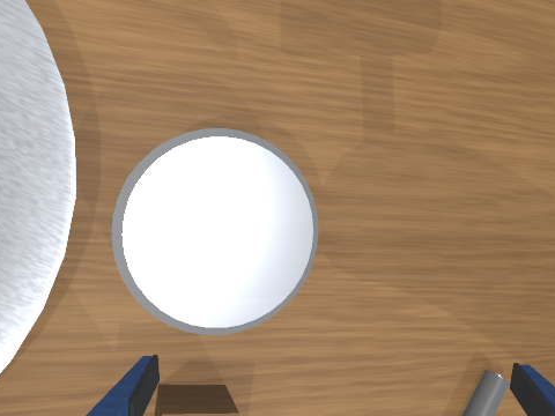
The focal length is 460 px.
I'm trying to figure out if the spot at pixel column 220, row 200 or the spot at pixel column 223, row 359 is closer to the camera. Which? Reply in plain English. Between the spot at pixel column 223, row 359 and the spot at pixel column 220, row 200, the nearer to the camera turns out to be the spot at pixel column 220, row 200.
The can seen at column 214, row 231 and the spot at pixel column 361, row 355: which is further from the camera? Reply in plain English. When the can seen at column 214, row 231 and the spot at pixel column 361, row 355 are compared by camera distance, the farther is the spot at pixel column 361, row 355.
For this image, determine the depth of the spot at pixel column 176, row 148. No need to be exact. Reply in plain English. Measured from the camera, the spot at pixel column 176, row 148 is 18 cm away.
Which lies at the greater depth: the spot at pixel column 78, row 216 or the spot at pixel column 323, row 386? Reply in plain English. Of the two, the spot at pixel column 78, row 216 and the spot at pixel column 323, row 386, the farther is the spot at pixel column 323, row 386.
